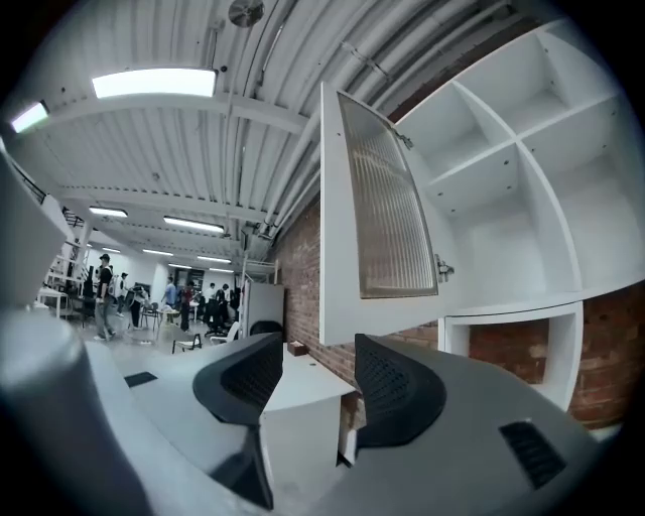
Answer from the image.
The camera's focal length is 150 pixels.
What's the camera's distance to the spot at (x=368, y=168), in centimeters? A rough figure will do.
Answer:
24 centimeters
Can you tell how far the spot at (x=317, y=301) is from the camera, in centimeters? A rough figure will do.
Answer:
138 centimeters
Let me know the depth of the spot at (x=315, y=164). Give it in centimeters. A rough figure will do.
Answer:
133 centimeters
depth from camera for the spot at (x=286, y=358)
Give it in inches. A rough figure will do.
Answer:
48 inches
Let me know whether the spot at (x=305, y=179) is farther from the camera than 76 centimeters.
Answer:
Yep
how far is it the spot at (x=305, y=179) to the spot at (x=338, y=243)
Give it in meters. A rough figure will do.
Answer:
1.64 meters
